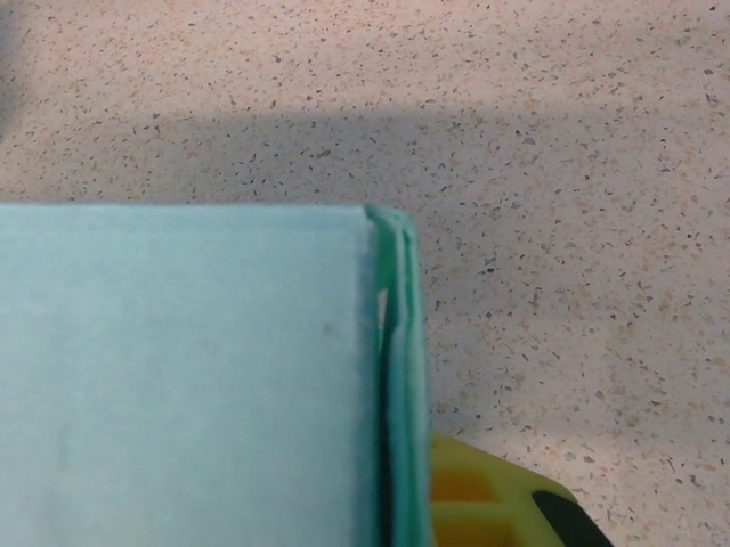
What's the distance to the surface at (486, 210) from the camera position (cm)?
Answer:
20.5 cm
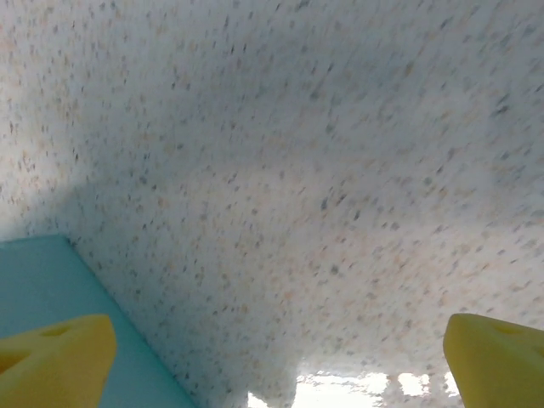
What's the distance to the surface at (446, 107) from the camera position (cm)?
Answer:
14.7 cm
